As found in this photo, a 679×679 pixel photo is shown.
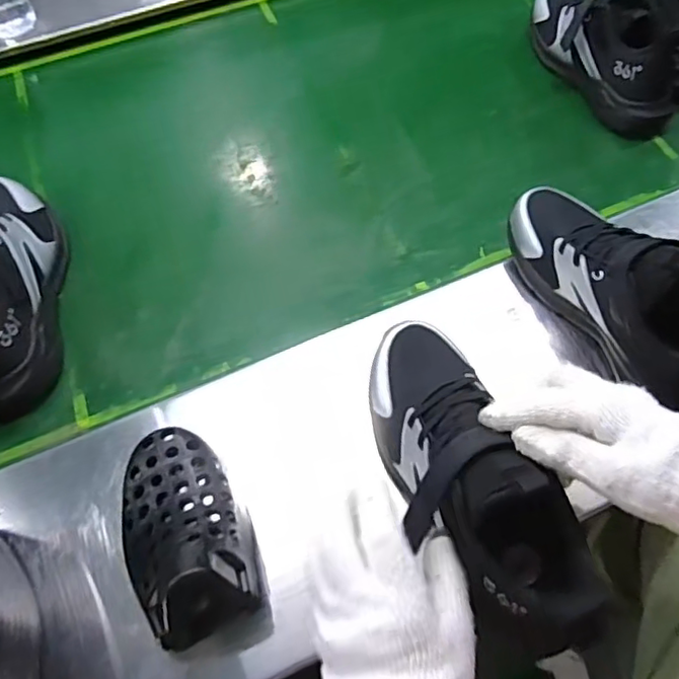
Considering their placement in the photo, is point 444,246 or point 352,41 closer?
point 444,246

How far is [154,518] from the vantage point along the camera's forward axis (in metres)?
0.448

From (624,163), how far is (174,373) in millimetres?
539

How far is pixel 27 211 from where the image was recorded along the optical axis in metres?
0.648

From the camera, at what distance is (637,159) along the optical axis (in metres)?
0.659

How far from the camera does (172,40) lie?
859mm

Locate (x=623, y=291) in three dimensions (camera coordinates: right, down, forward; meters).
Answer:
(0.215, -0.037, 0.432)

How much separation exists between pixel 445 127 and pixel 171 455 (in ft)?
1.544

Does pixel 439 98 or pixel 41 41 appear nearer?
pixel 439 98

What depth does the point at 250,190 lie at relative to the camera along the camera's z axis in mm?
691

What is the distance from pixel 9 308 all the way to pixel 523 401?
44.2 centimetres

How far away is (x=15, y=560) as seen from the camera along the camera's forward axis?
18.62 inches

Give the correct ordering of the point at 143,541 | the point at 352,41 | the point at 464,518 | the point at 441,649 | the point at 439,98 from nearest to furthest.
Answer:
the point at 441,649
the point at 464,518
the point at 143,541
the point at 439,98
the point at 352,41

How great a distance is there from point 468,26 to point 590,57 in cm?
18.2

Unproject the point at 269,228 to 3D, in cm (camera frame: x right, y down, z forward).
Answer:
(-7.3, -12.1, 66.1)

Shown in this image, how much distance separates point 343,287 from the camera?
0.619 meters

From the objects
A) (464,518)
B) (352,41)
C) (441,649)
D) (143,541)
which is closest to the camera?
(441,649)

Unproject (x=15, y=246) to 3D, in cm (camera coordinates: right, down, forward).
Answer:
(-29.8, -8.9, 60.1)

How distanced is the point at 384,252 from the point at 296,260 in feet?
0.309

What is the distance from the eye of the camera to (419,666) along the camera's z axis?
0.324 metres

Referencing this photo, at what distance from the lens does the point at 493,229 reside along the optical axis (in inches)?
24.35

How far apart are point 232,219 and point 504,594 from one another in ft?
1.552

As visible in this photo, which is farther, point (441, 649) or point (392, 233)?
point (392, 233)
